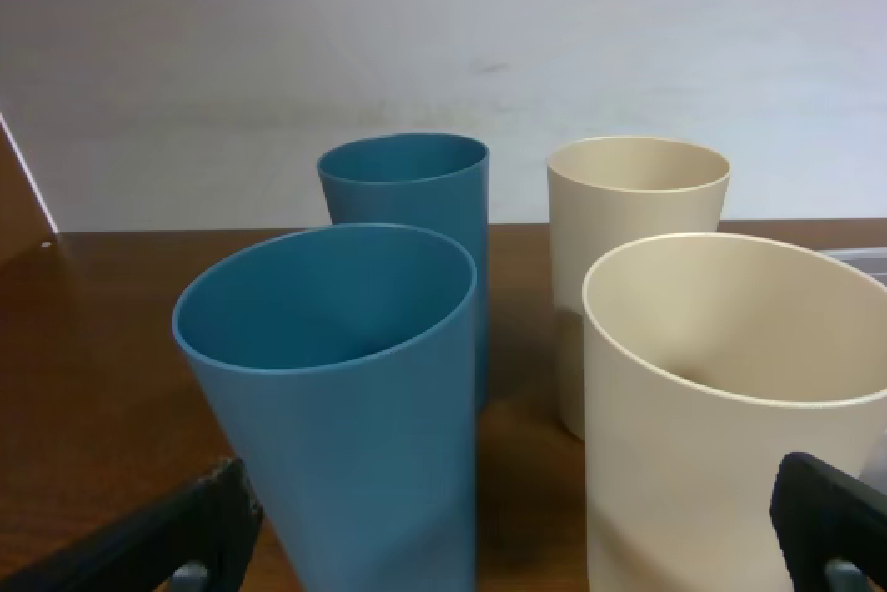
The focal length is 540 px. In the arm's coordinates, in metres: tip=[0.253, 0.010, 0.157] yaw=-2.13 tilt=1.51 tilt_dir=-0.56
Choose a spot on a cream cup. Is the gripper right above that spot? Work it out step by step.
Cream cup: at (744, 407)
Going straight down, the gripper lands: below the picture
Gap right in the picture ≈ 0.048 m
Gap up in the picture ≈ 0.021 m
Picture right, in the arm's axes = (cos(yaw), sin(yaw)) = (cos(-2.13), sin(-2.13)) = (-0.531, -0.848)
Picture up, in the arm's axes = (-sin(yaw), cos(yaw)) = (0.848, -0.531)
Move = gap right * picture right + gap up * picture up = 0.048 * (-0.531, -0.848) + 0.021 * (0.848, -0.531) = (-0.008, -0.052) m
Target = tip + move = (0.253, 0.010) + (-0.008, -0.052) = (0.245, -0.042) m
Length of the move = sqrt((-0.008)^2 + (-0.052)^2) = 0.053 m
Lined up (within 0.02 m)? 0.053 >= 0.02, so no
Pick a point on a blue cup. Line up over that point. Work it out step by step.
Blue cup: at (345, 392)
Going straight down, the gripper lands: below the picture
Gap right in the picture ≈ -0.042 m
Gap up in the picture ≈ 0.037 m
Picture right, in the arm's axes = (cos(yaw), sin(yaw)) = (cos(-2.13), sin(-2.13)) = (-0.531, -0.848)
Picture up, in the arm's axes = (-sin(yaw), cos(yaw)) = (0.848, -0.531)
Move = gap right * picture right + gap up * picture up = -0.042 * (-0.531, -0.848) + 0.037 * (0.848, -0.531) = (0.054, 0.016) m
Target = tip + move = (0.253, 0.010) + (0.054, 0.016) = (0.307, 0.026) m
Length of the move = sqrt(0.054^2 + 0.016^2) = 0.056 m
Lined up before moving (within 0.02 m)? 0.056 >= 0.02, so no
